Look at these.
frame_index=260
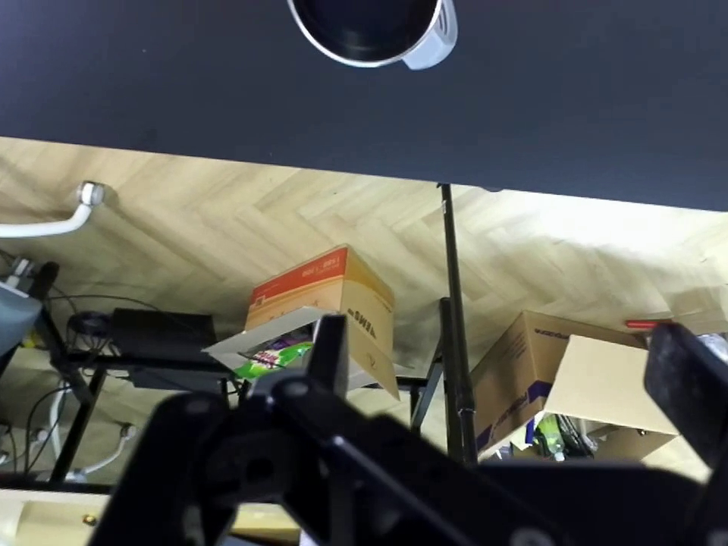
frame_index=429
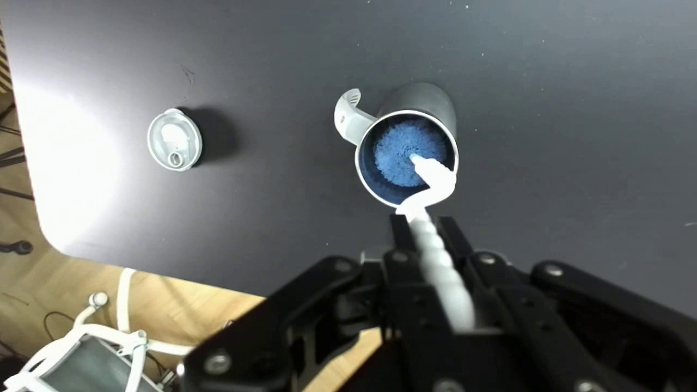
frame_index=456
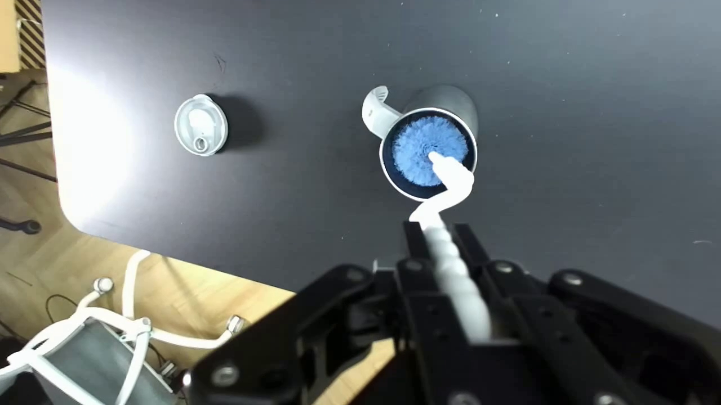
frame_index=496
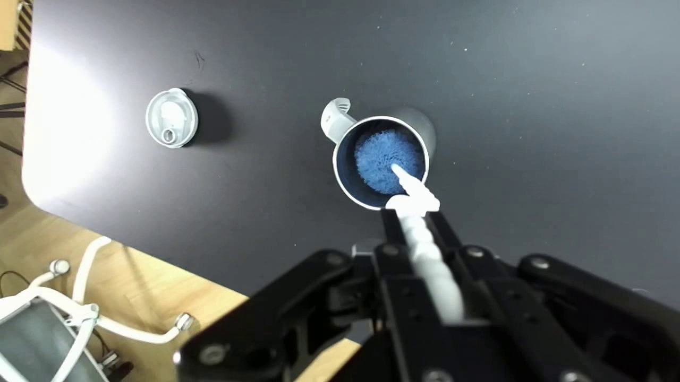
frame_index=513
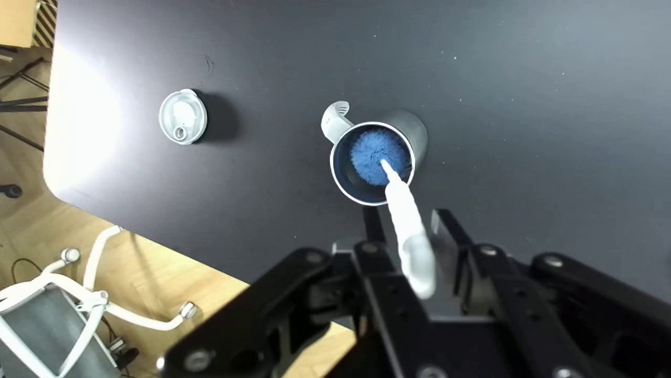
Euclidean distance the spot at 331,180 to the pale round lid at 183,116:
0.28 meters
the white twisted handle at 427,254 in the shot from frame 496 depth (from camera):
0.14 meters
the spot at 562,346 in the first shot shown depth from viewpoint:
1.95 meters
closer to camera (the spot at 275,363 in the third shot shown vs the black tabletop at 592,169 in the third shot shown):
the spot at 275,363 in the third shot shown
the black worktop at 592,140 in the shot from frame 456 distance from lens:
0.54 meters
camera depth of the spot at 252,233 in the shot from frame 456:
0.71 meters
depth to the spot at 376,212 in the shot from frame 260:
1.70 meters
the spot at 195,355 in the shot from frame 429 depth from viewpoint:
0.08 meters
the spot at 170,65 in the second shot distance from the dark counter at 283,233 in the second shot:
0.30 meters
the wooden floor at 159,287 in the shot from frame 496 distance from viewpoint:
1.64 meters
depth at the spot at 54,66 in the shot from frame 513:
0.73 meters
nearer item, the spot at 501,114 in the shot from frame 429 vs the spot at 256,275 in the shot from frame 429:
the spot at 501,114 in the shot from frame 429
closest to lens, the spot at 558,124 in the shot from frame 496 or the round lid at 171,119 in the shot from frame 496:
the spot at 558,124 in the shot from frame 496
